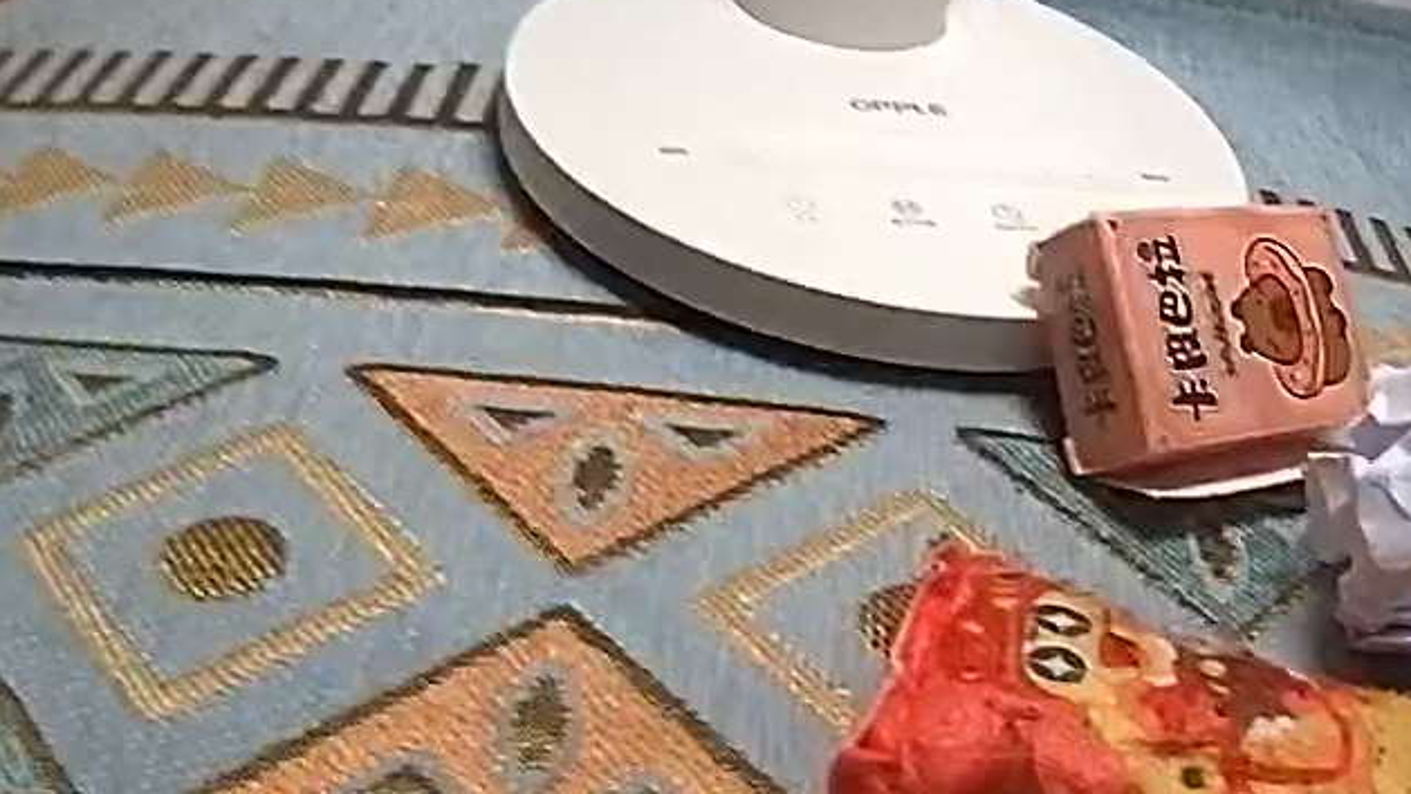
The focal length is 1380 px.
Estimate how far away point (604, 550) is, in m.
0.20
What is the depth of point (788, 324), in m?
0.23
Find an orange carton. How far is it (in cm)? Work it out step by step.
Location: (1201, 337)
Edge pixels: (1177, 212), (1227, 477)
Apparent span = sqrt((1227 - 1177)^2 + (477 - 212)^2) = 270 px
Real span: about 4.4 cm
Depth = focal length * real span / apparent span = 1380 * 4.4 / 270 = 22.5 cm
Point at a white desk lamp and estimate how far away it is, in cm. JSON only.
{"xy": [815, 135], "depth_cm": 25.4}
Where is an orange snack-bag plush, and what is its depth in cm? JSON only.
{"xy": [1064, 772], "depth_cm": 15.8}
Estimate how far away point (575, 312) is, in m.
0.23
